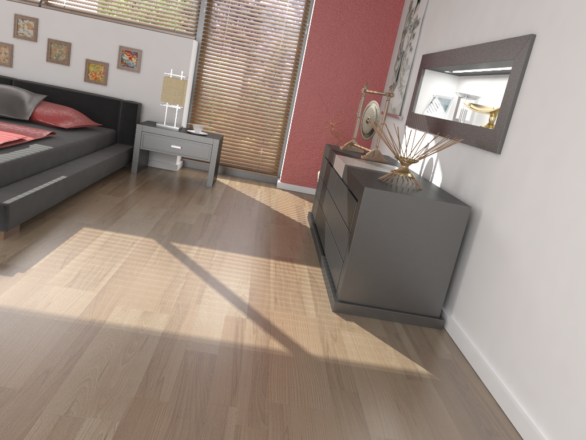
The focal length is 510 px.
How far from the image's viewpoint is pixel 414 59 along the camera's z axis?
392cm

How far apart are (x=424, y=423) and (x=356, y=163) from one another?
1686mm

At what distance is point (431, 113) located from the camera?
354 centimetres

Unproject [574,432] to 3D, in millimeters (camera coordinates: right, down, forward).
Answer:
(823, 621, 1483)

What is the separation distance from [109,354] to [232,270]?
1.01 m

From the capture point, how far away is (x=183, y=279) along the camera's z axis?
7.88ft

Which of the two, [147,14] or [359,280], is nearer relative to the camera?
[359,280]

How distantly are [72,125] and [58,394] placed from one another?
2971mm

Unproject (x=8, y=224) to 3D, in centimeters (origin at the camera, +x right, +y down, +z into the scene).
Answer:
(-134, 2, 239)

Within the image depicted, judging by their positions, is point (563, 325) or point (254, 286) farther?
point (254, 286)

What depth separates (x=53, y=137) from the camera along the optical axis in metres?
3.55

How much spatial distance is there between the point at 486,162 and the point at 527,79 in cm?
41

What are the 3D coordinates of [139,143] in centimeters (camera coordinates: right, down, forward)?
(-130, -65, 429)

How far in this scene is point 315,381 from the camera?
178cm

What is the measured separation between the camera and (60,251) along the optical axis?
244 cm

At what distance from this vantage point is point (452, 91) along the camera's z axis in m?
3.64

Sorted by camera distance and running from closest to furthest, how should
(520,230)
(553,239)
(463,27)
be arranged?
(553,239) → (520,230) → (463,27)

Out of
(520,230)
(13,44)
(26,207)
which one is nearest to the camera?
(520,230)

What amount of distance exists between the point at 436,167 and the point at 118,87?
9.94 feet

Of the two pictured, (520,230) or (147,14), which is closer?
(520,230)

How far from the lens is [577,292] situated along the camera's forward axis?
5.18 ft

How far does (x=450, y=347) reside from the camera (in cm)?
226

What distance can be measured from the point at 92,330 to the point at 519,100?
1.94m
